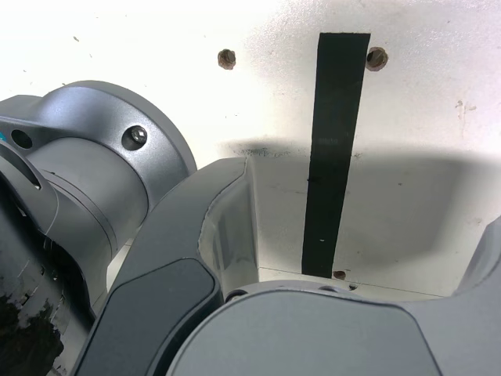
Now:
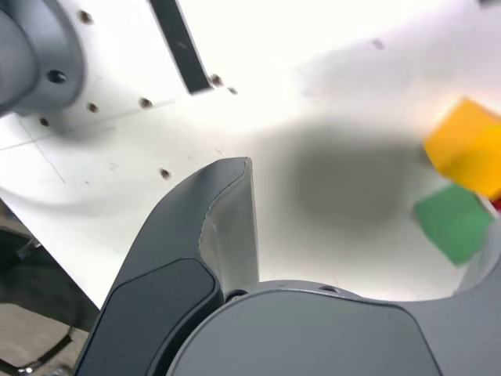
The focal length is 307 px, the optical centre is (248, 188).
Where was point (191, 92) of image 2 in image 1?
[305, 273]
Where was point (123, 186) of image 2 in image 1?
hidden
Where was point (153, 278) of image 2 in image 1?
on the gripper
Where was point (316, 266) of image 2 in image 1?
out of view
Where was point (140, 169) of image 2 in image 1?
hidden
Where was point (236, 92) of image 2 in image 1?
[354, 289]
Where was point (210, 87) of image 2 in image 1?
[329, 277]
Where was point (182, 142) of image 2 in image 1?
hidden
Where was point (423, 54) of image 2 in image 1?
out of view
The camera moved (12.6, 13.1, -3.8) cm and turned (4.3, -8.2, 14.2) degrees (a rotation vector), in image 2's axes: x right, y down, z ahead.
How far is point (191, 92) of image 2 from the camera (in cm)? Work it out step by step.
Same point in image 1: (305, 273)
Lens distortion: small
Corrected for the turn = (305, 273) rotated by (-4.3, 8.2, -14.2) degrees = (377, 279)
Shift in y = 279 − 92 = 187 px
Pixels from centre = 279 − 188 = 91 px
Depth = (focal length × move down − pixels from centre × move ahead) ÷ shift = (307 × 13.1 − 91 × (-3.8)) ÷ 187 = (4021.7 − (-345.8)) ÷ 187 = 4367.5 ÷ 187 = 23.4 cm
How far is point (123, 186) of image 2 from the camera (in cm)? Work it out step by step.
Same point in image 1: hidden, so can't triangulate
Estimated depth ≈ 30.5 cm
